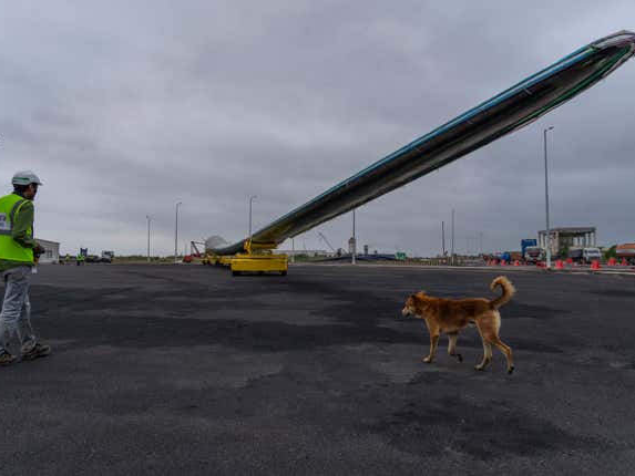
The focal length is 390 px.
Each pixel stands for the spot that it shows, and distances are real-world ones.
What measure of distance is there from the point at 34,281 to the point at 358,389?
20.3 m

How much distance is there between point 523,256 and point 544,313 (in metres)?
58.5

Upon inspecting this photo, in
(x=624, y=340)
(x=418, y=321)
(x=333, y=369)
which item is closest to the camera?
(x=333, y=369)

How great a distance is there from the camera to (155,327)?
7.37 m

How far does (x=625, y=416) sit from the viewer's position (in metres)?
3.46

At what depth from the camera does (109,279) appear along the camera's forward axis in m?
20.4

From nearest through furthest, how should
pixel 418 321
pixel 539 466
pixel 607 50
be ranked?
pixel 539 466 → pixel 418 321 → pixel 607 50

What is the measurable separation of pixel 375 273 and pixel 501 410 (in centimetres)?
2546

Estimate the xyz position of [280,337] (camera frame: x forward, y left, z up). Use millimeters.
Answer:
(6650, 634, -1712)

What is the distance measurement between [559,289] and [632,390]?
1298 cm

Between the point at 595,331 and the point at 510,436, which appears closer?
the point at 510,436

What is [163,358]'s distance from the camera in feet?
17.1

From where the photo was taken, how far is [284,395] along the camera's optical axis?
3844mm

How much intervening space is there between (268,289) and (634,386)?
40.7 ft

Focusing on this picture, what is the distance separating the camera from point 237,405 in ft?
11.7

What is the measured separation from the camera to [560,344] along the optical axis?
20.5 feet

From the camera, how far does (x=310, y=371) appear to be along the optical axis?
185 inches

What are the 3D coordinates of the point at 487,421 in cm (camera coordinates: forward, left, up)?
(329, -143, -155)

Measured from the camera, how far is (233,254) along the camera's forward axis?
3666cm

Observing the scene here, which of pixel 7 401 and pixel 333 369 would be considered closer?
pixel 7 401

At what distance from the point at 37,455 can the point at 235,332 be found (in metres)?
4.37

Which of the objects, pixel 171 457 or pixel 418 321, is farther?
pixel 418 321

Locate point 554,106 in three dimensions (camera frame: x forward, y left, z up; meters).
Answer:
(12.81, -7.73, 4.28)
